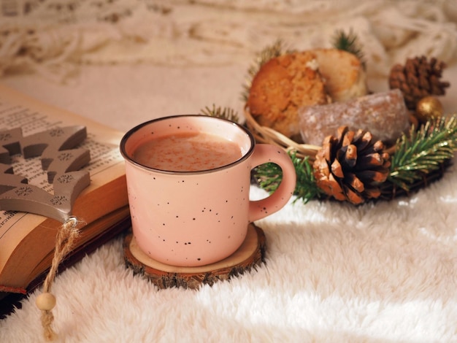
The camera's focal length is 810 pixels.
Query: How much is the distance from the hot chocolate in mug at <196, 186> to the small pine cone at <351, 166>? Reply in plain English.
Result: Roughly 133 millimeters.
Query: I need the width of the round cookie at <286, 91>. Reply in plain English.
Result: Around 74 millimeters across.
Query: In the real world, how wide is the hot chocolate in mug? Reply in plain English.
Result: 112 millimeters wide.
Query: The small pine cone at <351, 166>: how wide? Reply in plain English.
Result: I'd estimate 54 millimeters.
Query: Farther one, the small pine cone at <351, 166> or the round cookie at <286, 91>? Reply in plain English.
Result: the round cookie
Query: What distance separates the wicker basket at <314, 149> from the camera? Reply in plain English.
Result: That's 625 millimeters.
